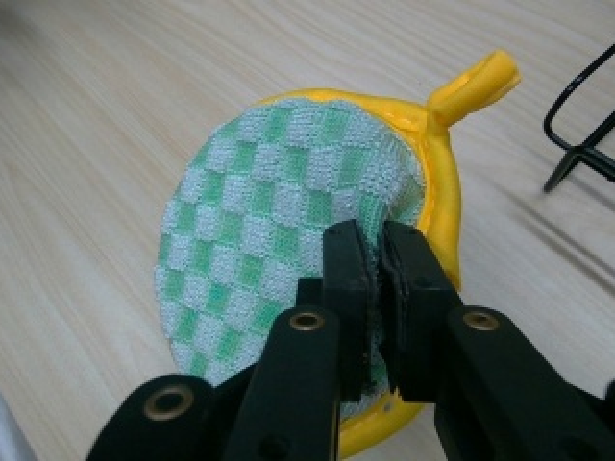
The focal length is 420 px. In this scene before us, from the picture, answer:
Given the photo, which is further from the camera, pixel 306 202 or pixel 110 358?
pixel 110 358

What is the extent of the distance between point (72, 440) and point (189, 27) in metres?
0.261

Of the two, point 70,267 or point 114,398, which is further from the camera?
point 70,267

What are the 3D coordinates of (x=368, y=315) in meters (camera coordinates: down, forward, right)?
(0.016, 0.078, 0.011)

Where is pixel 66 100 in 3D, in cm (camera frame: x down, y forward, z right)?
(-8.7, 28.8, -16.1)

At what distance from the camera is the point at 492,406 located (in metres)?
0.053

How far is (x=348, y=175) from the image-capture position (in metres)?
0.111

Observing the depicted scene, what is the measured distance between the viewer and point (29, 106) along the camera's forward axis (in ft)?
0.958

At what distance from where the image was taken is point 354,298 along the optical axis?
7.6 cm

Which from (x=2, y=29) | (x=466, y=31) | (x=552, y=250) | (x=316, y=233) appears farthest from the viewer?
(x=2, y=29)

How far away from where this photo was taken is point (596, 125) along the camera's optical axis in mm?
217

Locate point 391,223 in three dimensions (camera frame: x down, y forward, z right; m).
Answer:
(-0.002, 0.107, 0.022)

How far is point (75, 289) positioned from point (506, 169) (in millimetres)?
240

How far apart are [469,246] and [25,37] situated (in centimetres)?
34.6

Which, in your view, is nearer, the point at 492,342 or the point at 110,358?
the point at 492,342

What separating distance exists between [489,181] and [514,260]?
0.146ft

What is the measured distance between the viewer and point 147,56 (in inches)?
11.51

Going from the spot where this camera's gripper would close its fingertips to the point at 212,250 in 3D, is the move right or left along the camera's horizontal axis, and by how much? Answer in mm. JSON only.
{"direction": "left", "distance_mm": 45}

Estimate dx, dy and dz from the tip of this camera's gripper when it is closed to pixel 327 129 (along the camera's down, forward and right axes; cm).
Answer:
(-3.5, 0.5, -1.0)

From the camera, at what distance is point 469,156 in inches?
8.77

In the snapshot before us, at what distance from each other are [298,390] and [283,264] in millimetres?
62

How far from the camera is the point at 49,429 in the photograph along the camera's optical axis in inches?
8.06

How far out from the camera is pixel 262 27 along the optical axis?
0.938 feet

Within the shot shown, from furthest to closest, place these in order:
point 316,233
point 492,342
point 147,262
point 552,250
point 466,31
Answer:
point 466,31 > point 147,262 > point 552,250 > point 316,233 > point 492,342

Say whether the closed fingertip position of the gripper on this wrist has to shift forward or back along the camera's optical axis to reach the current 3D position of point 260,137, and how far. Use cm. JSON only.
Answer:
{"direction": "forward", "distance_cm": 2.2}

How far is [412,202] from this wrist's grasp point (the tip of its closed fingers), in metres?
0.022

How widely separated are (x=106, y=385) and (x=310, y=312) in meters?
0.177
